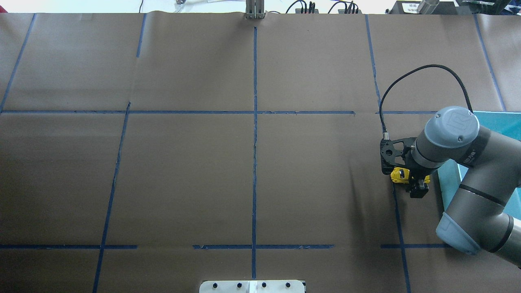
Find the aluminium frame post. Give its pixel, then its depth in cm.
(255, 9), 99.1 cm
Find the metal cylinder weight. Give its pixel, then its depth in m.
(425, 7), 1.079 m
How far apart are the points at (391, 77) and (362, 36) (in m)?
0.189
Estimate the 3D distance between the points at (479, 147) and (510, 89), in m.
0.647
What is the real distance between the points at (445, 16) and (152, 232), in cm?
123.5
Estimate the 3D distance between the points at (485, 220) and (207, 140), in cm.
67.9
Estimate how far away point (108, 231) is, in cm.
76.5
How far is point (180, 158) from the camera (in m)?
0.842
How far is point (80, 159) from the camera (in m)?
0.834
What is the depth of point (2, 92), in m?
0.910
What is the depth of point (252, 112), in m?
0.898
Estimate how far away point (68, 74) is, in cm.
93.8
